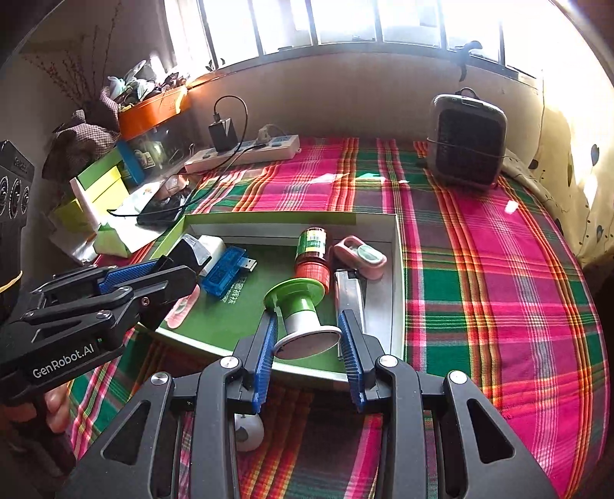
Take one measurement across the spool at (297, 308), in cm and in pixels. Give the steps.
True span ≈ 3.9 cm
Edges: (290, 279), (310, 355)
Apparent span = √((310 - 290)² + (355 - 279)²) = 79 px
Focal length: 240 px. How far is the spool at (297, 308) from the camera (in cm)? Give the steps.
Distance = focal length × true span / apparent span = 240 × 3.9 / 79 = 11.8 cm
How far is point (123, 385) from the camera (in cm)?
15.1
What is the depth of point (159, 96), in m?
0.40
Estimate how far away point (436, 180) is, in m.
0.30
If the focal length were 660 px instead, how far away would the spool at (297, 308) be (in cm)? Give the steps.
Distance = focal length × true span / apparent span = 660 × 3.9 / 79 = 32.6 cm
